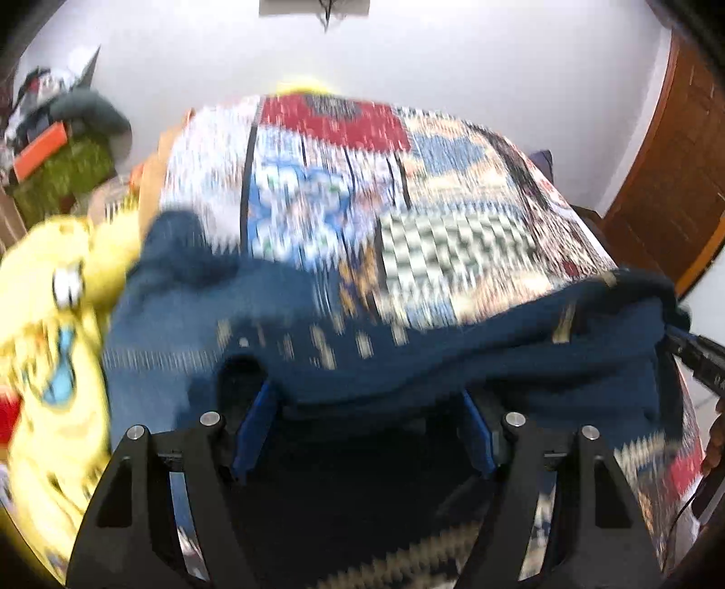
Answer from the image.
Which is nearer to the camera, would you say: the navy garment located at (453, 363) or the surface at (271, 195)? Tell me briefly. If something is missing from the image, reply 'skip'.
It looks like the navy garment located at (453, 363) is nearer.
